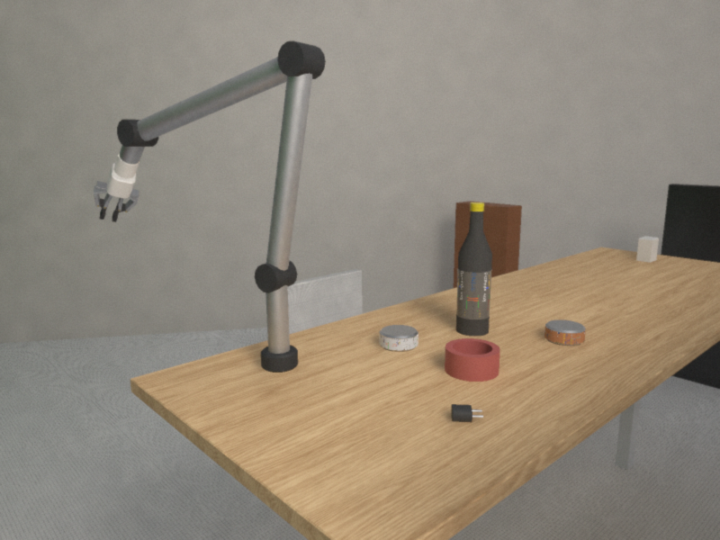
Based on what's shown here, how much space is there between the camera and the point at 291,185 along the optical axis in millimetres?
1010

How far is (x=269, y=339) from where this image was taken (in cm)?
110.0

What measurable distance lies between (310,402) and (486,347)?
0.37 metres

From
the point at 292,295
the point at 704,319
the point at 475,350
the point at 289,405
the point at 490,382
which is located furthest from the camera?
the point at 292,295

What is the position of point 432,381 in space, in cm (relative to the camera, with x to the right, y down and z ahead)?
(13.5, 20.8, 105.2)

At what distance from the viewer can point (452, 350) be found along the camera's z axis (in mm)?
1073

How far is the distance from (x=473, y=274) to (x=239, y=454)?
67.0 cm

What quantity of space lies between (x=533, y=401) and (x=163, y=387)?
0.66 m

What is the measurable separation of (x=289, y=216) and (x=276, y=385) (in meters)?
0.31

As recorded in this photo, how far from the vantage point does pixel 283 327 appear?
1.09 m

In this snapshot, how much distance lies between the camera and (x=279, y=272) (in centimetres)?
105.6

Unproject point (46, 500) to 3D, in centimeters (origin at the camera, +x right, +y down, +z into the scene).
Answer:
(-115.8, 85.2, 207.9)

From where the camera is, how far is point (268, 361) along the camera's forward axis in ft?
3.58

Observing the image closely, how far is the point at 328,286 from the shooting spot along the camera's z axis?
2301 mm

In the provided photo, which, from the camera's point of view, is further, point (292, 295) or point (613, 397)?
point (292, 295)

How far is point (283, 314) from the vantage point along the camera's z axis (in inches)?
42.84

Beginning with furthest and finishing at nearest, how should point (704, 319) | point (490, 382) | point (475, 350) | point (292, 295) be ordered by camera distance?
1. point (292, 295)
2. point (704, 319)
3. point (475, 350)
4. point (490, 382)

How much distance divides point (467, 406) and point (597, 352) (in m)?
0.44

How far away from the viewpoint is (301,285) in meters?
2.20

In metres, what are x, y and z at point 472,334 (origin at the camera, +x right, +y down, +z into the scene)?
(0.259, 0.147, 1.291)

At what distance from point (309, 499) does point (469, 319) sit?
26.78 inches

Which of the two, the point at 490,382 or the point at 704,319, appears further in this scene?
the point at 704,319
